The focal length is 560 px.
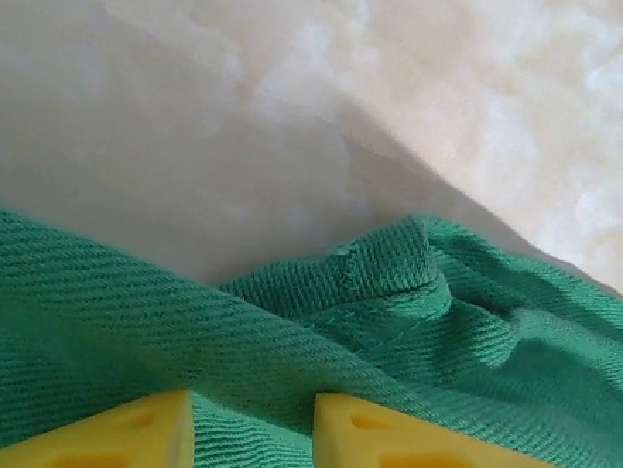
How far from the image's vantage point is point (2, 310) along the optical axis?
0.080m

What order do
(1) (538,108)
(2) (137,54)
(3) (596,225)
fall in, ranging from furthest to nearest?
(3) (596,225)
(1) (538,108)
(2) (137,54)

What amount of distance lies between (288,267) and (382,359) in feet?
0.087

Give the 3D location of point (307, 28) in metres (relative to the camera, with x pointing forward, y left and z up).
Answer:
(0.107, 0.001, 0.040)

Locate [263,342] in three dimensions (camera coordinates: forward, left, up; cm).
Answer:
(8.9, 0.8, -1.7)

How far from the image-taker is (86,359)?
8.8 centimetres

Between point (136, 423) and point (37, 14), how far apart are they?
0.066 m

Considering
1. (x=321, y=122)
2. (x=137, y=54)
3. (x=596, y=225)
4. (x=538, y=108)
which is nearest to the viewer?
(x=137, y=54)

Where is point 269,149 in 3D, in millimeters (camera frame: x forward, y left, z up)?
(110, 9, 17)

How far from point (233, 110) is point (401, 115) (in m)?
0.039

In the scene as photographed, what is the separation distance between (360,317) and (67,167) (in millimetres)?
60

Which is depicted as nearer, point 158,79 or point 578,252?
point 158,79

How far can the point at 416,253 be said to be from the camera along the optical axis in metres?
0.106

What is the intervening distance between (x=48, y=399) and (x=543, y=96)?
0.128 metres

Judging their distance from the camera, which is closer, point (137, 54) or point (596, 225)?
point (137, 54)

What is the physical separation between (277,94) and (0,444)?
78 millimetres

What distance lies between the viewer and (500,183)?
0.466 ft

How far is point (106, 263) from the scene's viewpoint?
3.19 inches

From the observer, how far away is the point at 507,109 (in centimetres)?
13.7

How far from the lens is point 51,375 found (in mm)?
89

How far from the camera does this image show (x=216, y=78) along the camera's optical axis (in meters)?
0.101

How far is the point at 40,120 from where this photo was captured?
0.292 feet

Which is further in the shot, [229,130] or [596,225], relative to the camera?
[596,225]
